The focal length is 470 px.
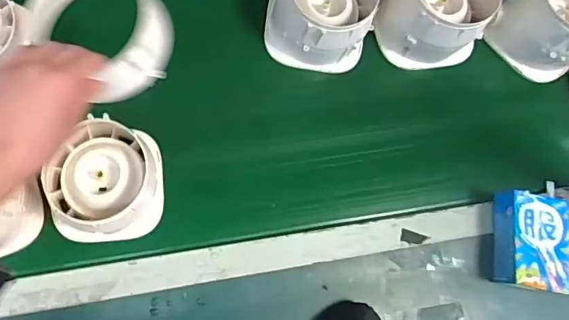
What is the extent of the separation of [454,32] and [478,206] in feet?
0.716

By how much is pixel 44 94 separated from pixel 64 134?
0.044 meters

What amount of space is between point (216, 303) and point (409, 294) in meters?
0.224

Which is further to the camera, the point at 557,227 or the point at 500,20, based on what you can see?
the point at 500,20

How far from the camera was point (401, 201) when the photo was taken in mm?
661

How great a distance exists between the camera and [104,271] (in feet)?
1.751

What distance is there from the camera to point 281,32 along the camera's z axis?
0.623 meters

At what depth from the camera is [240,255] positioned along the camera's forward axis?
0.573m

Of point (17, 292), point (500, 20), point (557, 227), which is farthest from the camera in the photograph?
point (500, 20)

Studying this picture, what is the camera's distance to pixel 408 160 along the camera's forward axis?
671mm

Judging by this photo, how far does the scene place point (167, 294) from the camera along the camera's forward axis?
550 mm

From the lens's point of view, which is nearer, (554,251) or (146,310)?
(146,310)

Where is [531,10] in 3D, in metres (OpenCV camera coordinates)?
(0.310, -0.196, 0.661)

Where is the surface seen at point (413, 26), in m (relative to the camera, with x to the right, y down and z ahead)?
(0.158, -0.171, 0.623)

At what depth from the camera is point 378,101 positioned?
2.378 ft

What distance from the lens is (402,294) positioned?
1.967ft

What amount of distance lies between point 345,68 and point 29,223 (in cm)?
46.0

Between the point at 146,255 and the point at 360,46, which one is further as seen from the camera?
the point at 360,46

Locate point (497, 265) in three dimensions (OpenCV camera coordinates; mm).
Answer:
(239, 119, 620)

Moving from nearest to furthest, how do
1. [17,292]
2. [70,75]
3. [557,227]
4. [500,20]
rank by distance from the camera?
[70,75] < [17,292] < [557,227] < [500,20]

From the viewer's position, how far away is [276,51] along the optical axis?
0.656 metres

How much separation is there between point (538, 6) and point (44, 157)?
62.2 centimetres

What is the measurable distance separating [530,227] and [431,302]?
0.142 m
